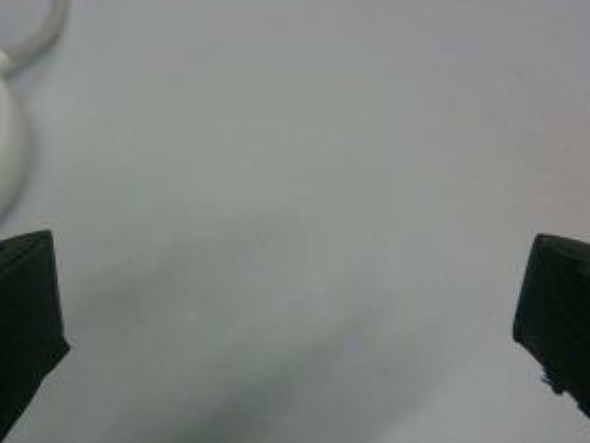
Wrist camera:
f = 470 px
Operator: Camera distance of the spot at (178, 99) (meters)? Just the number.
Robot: 0.238
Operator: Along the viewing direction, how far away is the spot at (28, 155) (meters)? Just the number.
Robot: 0.198
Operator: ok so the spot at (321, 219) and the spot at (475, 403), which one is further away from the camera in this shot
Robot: spot at (321, 219)
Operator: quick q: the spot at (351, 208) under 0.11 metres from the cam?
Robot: No
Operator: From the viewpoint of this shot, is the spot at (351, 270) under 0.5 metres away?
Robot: Yes
